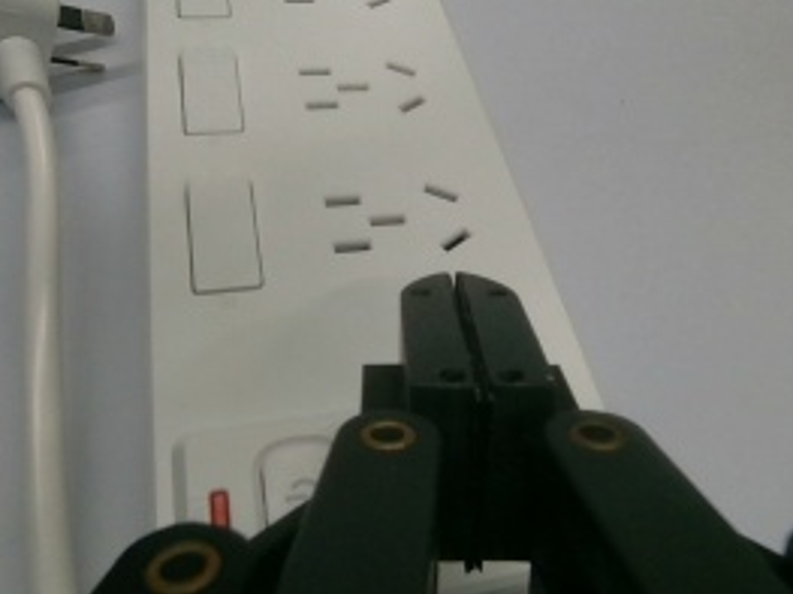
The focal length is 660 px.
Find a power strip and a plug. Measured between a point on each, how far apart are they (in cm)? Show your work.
Power strip: pixel (336, 194), depth: about 14.7 cm
Plug: pixel (10, 7), depth: about 15.9 cm
Gap in the image plane: about 9.4 cm
Depth gap = 15.9 - 14.7 = 1.2 cm
Total distance = sqrt(gap in the image plane^2 + depth gap^2) = sqrt(9.4^2 + 1.2^2) = 9.5 cm
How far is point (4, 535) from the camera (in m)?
0.122
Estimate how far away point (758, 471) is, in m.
0.150
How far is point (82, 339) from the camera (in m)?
0.146
